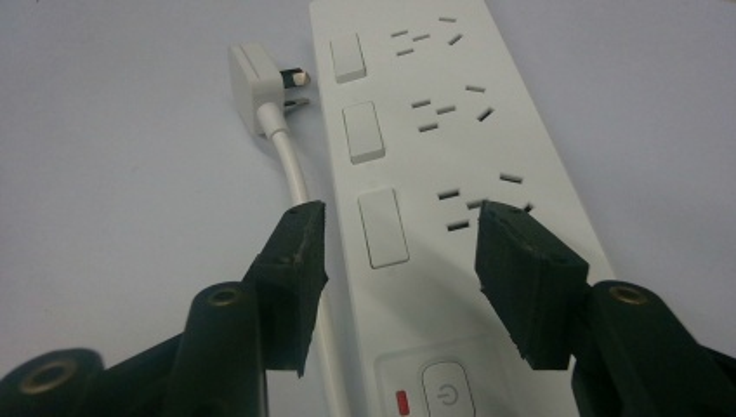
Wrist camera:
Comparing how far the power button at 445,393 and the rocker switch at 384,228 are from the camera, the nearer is the power button.
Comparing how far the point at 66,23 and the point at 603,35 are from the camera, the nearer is the point at 603,35.
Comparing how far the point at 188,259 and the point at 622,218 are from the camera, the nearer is the point at 622,218.
